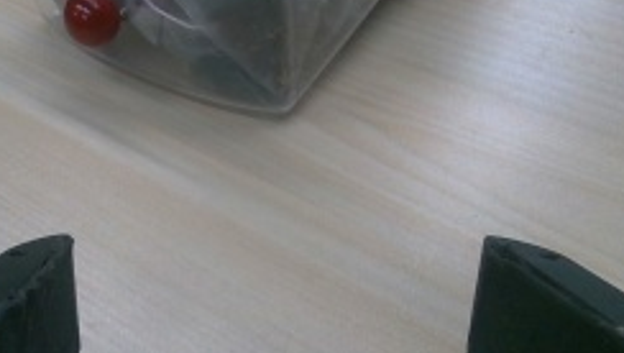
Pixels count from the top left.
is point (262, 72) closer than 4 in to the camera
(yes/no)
no
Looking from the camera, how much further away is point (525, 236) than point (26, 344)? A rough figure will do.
~4 in
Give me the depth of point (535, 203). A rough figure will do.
~7 in
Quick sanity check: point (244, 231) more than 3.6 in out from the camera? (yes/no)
yes
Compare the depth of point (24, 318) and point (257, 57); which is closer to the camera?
point (24, 318)
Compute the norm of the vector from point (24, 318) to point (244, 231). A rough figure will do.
~4 in
